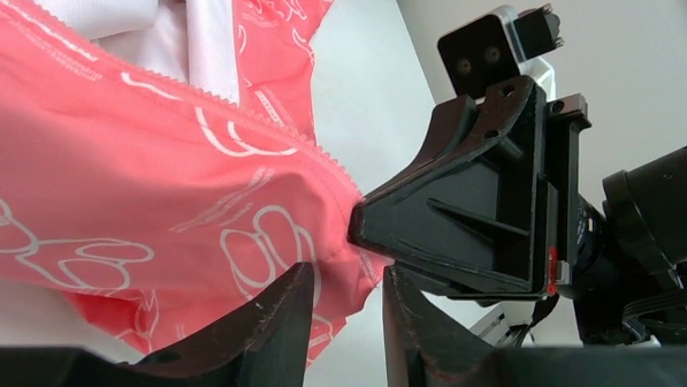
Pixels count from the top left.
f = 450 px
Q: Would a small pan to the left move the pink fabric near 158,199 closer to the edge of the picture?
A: no
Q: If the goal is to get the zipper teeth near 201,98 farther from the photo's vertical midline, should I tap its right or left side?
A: right
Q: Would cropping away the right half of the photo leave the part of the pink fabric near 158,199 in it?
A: yes
